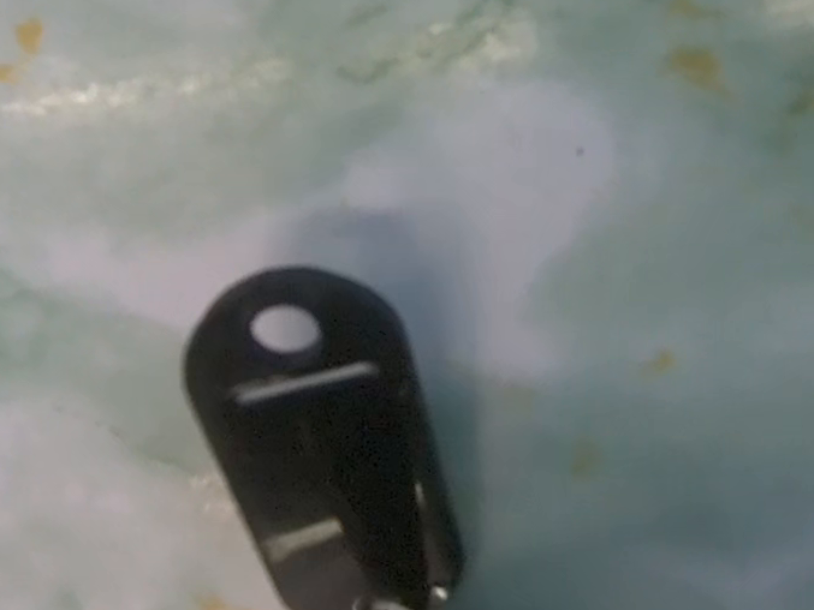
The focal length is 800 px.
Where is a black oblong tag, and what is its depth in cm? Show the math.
Location: (310, 406)
Endpoints: (223, 474), (427, 420)
Size in pixels = √((427 − 223)² + (474 − 420)²) = 211 px
Actual size ≈ 2.5 cm
Distance from the camera = focal length × actual size / size in pixels = 800 × 2.5 / 211 = 9.5 cm
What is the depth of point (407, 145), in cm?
8.0
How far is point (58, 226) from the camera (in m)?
0.092
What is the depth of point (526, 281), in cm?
8.2
